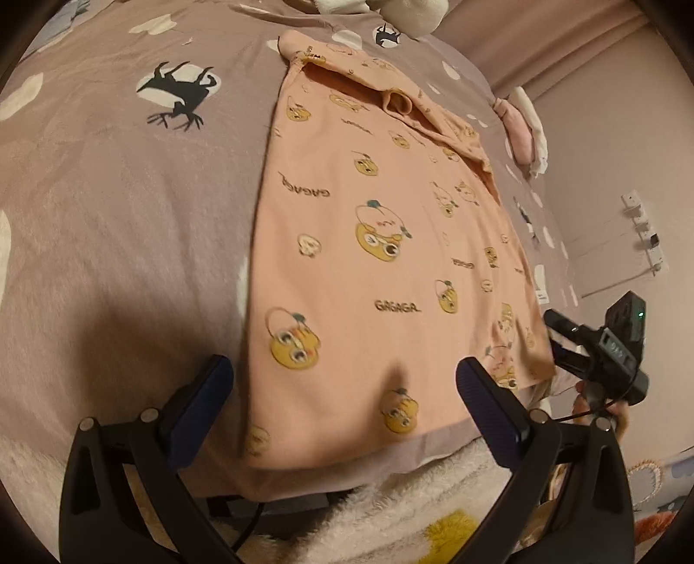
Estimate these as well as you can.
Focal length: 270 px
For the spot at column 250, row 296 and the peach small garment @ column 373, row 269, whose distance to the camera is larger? peach small garment @ column 373, row 269
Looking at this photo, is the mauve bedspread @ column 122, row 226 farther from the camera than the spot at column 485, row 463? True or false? false
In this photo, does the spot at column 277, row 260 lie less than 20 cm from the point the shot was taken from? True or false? true
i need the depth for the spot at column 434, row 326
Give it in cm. 16.1
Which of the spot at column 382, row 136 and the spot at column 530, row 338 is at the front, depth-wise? spot at column 382, row 136
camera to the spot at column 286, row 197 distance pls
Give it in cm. 12.9
